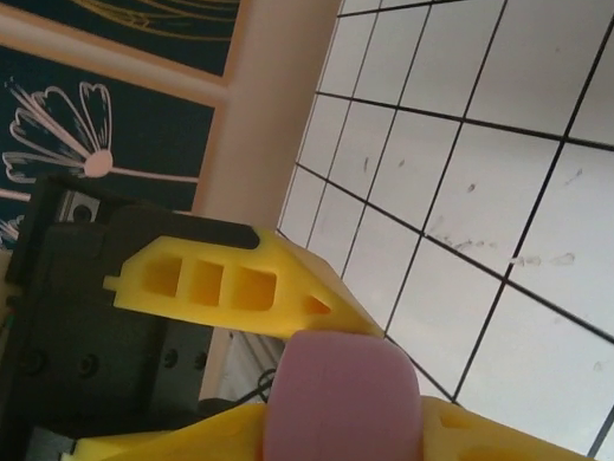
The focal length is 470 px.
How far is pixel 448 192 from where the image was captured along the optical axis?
383mm

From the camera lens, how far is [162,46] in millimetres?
638

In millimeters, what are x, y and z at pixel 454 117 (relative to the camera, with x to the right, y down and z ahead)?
(125, -95, 393)

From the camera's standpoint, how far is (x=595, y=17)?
29.1cm

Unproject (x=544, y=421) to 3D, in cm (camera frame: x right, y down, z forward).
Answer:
(14.5, 11.7, 27.2)

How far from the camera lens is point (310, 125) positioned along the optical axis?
25.59 inches

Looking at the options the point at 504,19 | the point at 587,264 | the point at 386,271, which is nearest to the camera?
the point at 587,264

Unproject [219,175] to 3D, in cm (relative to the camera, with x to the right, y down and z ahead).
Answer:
(-13.1, -8.2, 71.2)

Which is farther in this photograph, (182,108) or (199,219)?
(182,108)

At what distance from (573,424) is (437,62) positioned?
0.32 m

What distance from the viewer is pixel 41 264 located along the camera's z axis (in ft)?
0.41

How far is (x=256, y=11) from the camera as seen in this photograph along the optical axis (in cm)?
66.4

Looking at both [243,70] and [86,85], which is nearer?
[86,85]

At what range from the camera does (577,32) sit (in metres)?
0.30

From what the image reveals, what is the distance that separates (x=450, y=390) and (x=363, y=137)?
0.944ft

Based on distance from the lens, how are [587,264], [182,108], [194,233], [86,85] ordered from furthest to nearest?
1. [182,108]
2. [86,85]
3. [587,264]
4. [194,233]

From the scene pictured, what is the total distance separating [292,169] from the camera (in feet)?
2.23

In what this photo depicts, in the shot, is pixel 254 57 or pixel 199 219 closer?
pixel 199 219

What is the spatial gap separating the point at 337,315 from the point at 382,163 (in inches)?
15.26

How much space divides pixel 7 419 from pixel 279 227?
0.57 metres

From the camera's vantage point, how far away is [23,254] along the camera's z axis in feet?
0.43

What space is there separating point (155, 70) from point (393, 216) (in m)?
0.40

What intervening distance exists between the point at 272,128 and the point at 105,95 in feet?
0.75
